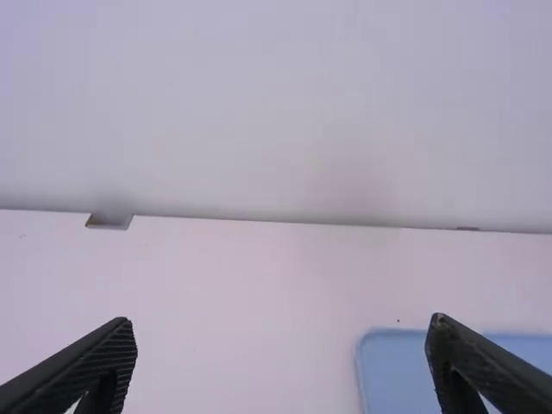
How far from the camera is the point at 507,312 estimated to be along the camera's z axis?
1.435 feet

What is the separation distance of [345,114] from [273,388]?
0.337m

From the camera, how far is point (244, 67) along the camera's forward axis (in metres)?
0.402

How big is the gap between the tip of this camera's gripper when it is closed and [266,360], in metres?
0.310

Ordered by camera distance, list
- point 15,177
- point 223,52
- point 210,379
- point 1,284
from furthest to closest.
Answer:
point 15,177
point 1,284
point 223,52
point 210,379

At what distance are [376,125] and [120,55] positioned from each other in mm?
329

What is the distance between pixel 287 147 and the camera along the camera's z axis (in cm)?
47.3

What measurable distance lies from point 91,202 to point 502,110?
61.0cm

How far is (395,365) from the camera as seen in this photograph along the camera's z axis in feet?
1.232

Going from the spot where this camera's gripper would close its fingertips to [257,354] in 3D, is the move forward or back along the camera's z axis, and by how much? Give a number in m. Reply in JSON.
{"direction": "forward", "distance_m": 0.285}

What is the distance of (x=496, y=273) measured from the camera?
0.484 m

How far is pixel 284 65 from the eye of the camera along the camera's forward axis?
39.9cm

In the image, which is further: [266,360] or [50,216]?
[50,216]

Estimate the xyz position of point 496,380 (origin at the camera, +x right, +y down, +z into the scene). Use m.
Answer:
(0.043, 0.033, 0.065)

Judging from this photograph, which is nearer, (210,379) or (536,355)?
(210,379)

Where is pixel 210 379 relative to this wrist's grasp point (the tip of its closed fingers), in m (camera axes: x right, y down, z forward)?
(-0.072, 0.144, 0.262)

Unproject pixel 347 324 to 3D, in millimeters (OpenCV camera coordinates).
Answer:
(85, 139, 412)

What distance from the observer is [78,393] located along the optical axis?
0.070 m

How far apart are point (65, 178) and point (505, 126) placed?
633 mm

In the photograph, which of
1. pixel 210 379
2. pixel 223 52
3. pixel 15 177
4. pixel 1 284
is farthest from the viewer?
pixel 15 177

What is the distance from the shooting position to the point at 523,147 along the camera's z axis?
18.39 inches

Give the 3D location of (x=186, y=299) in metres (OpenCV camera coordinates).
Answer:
(-0.114, 0.112, 0.424)

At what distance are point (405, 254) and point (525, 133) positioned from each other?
0.748 ft

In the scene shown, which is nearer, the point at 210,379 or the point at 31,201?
the point at 210,379

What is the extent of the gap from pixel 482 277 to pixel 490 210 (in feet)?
0.416

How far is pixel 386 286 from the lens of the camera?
17.97 inches

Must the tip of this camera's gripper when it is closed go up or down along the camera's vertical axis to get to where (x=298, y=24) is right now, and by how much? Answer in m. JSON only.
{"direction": "up", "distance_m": 0.241}
